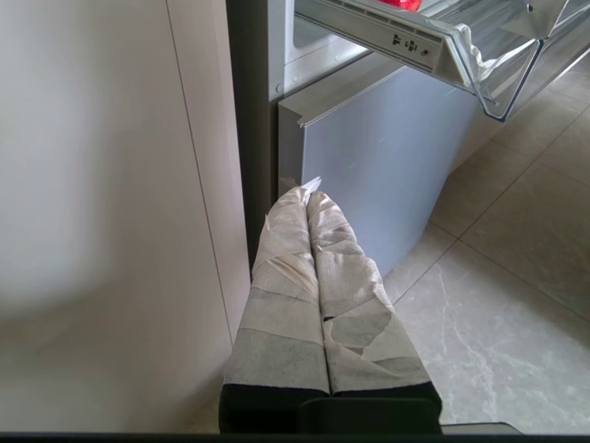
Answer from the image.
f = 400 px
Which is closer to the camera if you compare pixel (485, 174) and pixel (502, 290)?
pixel (502, 290)
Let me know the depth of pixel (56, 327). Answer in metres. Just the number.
0.47
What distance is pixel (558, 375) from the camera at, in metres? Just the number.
1.13
